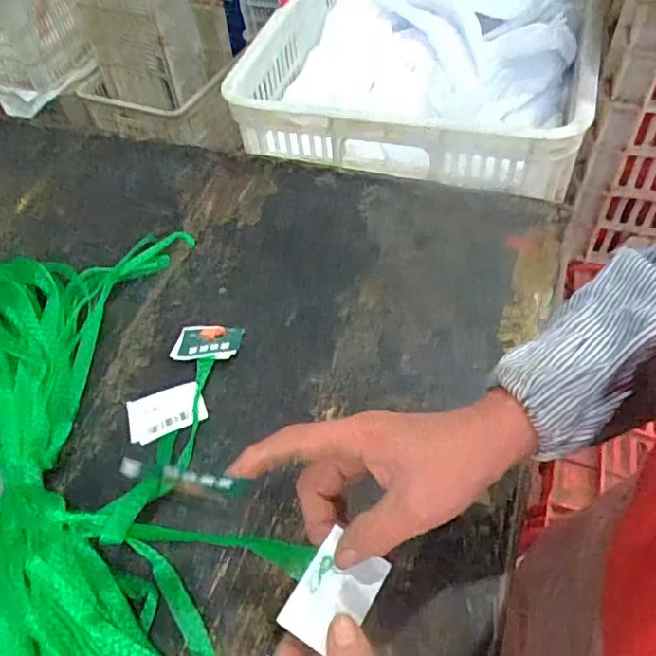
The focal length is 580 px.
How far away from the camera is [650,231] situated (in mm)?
775

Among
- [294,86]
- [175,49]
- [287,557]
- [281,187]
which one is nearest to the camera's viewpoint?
[287,557]

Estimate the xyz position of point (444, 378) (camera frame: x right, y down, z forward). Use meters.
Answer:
(0.103, 0.045, 0.515)

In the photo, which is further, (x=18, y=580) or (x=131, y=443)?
(x=131, y=443)

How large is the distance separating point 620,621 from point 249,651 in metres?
0.248

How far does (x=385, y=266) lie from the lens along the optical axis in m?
0.557

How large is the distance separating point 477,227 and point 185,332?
31.7 cm

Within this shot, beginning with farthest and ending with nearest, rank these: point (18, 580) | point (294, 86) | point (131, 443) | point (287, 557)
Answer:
point (294, 86) → point (131, 443) → point (18, 580) → point (287, 557)

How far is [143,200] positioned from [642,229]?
644 mm

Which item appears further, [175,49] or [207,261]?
[175,49]

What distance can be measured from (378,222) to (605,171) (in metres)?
0.313

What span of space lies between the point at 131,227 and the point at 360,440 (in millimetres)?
460

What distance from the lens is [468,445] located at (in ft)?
1.053

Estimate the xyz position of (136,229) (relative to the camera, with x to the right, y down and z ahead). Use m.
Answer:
(-0.218, -0.112, 0.663)

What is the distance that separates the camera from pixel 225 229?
635mm

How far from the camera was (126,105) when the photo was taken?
1778 millimetres

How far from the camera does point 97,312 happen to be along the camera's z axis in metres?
0.565

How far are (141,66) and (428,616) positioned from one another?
174.4 cm

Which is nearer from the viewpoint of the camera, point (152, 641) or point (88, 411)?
point (152, 641)

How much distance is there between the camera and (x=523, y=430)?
32.2cm

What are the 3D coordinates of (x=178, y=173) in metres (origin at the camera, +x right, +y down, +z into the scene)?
(-0.181, -0.188, 0.703)

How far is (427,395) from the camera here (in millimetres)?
509

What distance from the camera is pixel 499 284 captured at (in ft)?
1.852
